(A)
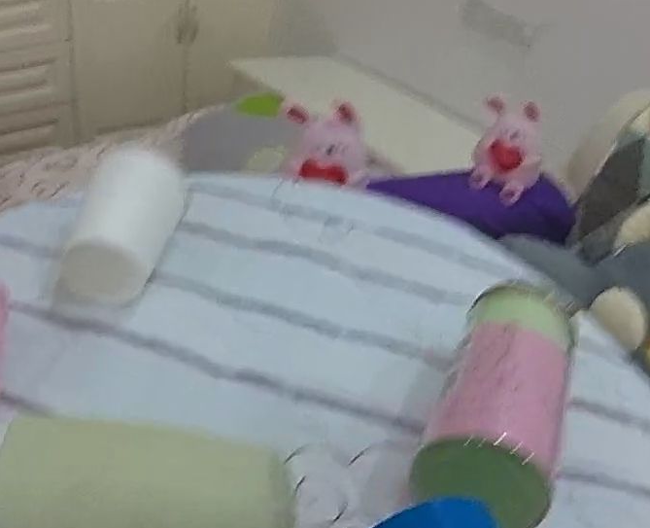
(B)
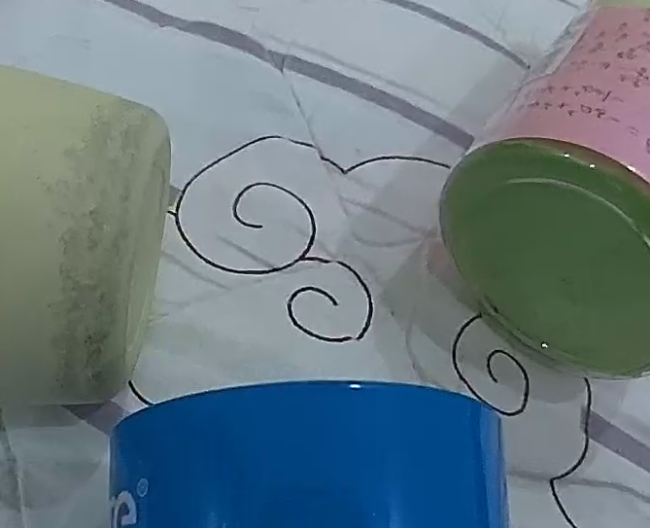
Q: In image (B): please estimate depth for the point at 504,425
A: 13.6cm
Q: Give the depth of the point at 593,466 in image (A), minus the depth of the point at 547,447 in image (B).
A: 16.6cm
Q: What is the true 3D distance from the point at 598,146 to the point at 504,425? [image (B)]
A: 6.9cm
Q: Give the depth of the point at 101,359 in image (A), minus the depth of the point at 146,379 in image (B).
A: 18.3cm
